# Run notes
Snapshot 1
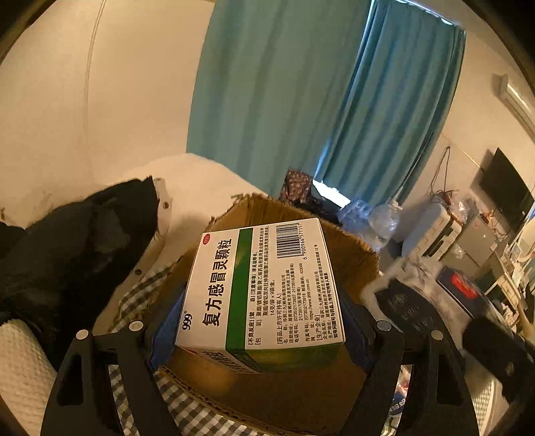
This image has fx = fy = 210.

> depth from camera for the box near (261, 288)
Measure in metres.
0.088 meters
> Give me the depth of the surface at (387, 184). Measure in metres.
1.619 meters
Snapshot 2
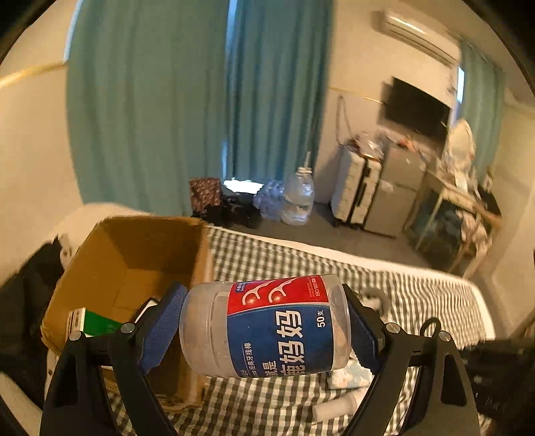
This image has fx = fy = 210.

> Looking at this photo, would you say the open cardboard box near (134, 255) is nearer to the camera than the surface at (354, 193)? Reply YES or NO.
YES
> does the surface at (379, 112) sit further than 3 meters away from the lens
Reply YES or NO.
NO
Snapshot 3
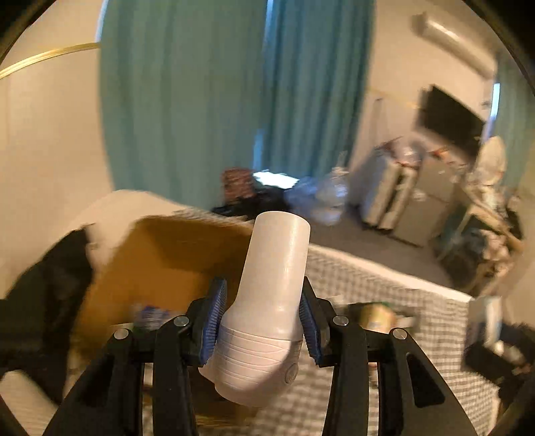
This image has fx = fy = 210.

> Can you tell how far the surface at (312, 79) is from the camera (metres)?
1.423 meters
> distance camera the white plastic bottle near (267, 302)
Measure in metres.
0.083 meters
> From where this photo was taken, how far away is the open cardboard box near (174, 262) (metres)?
0.385 meters
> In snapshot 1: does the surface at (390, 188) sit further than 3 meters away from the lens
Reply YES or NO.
NO
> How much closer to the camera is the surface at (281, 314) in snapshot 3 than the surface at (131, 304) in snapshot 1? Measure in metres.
0.161 meters
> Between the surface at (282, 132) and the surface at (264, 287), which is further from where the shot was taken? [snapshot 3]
the surface at (282, 132)
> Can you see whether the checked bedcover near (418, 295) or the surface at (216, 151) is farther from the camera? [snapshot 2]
the surface at (216, 151)
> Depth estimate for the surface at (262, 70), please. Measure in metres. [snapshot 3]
1.435 meters
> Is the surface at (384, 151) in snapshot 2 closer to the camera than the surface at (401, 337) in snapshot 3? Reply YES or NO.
NO
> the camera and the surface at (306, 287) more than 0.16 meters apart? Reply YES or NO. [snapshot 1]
NO
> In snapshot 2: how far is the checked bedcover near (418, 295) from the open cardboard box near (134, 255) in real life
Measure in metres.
0.661 meters
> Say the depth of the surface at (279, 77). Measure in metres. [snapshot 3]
1.490 meters
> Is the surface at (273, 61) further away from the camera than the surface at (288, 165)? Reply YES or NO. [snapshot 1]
NO
